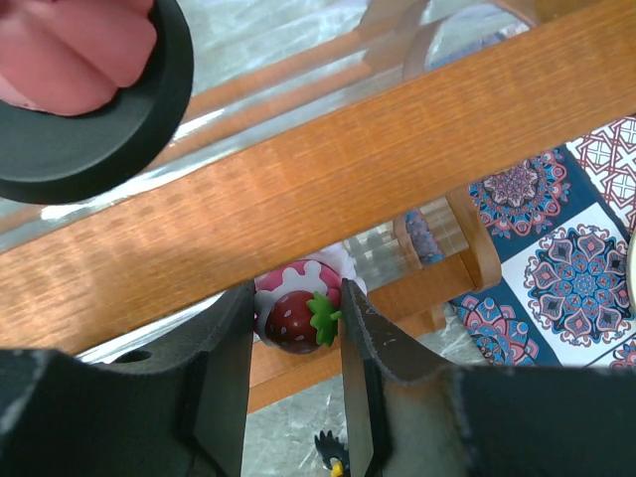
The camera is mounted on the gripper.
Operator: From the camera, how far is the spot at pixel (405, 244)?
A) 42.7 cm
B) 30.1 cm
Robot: B
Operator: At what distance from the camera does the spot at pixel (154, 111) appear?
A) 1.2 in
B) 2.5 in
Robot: B
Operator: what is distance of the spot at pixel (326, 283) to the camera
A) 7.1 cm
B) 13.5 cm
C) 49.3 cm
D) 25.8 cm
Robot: B
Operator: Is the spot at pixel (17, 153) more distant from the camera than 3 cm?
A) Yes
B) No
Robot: A
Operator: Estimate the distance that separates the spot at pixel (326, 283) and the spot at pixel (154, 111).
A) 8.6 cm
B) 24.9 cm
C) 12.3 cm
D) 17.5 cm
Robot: A
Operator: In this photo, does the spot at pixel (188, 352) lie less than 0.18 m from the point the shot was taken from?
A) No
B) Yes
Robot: B
